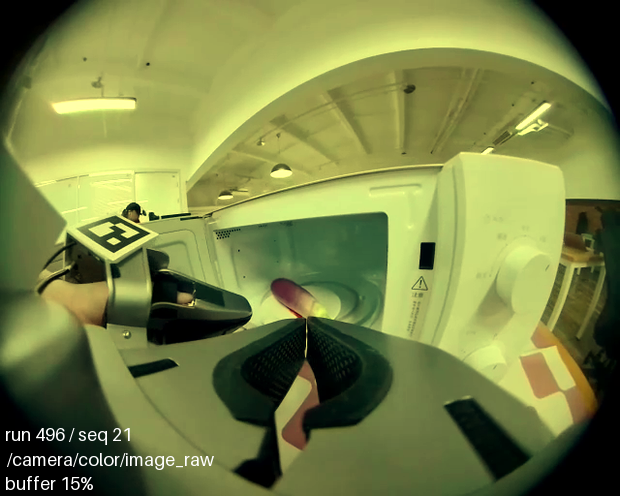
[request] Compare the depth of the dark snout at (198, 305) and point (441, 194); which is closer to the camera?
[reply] Point (441, 194)
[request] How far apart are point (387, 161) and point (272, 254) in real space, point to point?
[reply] 22.4 feet
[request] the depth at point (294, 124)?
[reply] 11.0 feet
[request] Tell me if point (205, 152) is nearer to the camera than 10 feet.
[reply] Yes
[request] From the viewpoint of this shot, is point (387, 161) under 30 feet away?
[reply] Yes
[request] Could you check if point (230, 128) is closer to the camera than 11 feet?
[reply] Yes
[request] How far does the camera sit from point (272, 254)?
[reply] 1.4 feet
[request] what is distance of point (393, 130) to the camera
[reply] 11.8 feet
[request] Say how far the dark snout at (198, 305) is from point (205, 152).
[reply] 9.3 feet
